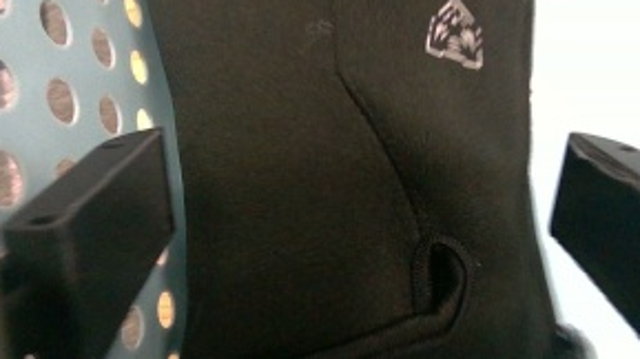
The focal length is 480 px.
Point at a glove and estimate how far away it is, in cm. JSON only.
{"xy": [339, 9], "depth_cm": 9.4}
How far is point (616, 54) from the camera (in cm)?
14.5
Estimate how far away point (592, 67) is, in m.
0.15
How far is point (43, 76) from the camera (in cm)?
9.1
